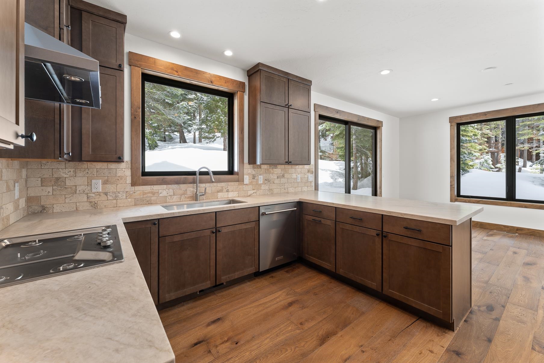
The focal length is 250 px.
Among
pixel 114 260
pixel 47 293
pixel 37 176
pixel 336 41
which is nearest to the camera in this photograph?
pixel 47 293

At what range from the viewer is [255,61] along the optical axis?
10.1 feet

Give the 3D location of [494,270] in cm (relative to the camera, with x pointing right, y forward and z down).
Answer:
(267, 300, 107)

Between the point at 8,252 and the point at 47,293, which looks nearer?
the point at 47,293

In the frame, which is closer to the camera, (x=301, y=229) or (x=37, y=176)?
(x=37, y=176)

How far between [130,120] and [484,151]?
6.26 m

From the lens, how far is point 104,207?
7.69 ft

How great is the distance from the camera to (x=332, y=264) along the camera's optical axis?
2754 mm

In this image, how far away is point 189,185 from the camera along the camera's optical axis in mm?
2859

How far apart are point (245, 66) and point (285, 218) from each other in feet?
6.57

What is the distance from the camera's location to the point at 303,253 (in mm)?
3121

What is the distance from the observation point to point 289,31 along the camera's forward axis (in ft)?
8.01

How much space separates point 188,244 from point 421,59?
11.0 ft

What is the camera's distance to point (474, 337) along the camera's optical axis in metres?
1.83

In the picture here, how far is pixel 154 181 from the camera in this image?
2.62m

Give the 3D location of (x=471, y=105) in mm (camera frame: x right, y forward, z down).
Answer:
(4049, 5062, -1544)

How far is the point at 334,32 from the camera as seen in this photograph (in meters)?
2.47

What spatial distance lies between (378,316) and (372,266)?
0.43m

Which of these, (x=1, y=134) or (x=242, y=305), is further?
(x=242, y=305)

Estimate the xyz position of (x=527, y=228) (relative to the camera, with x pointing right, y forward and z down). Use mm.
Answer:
(4622, 4520, 850)

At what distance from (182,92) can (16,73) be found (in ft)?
7.59

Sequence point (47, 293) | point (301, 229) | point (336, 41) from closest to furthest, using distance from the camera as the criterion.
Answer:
point (47, 293) → point (336, 41) → point (301, 229)

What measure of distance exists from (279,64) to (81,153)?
7.76 ft
